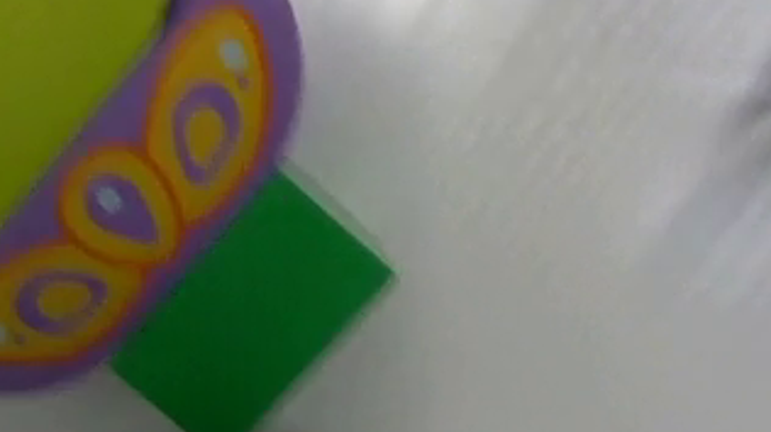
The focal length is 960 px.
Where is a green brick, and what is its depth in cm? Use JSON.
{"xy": [286, 279], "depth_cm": 11.1}
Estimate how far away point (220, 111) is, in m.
0.105
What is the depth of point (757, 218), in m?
0.140
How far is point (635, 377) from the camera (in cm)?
14.7
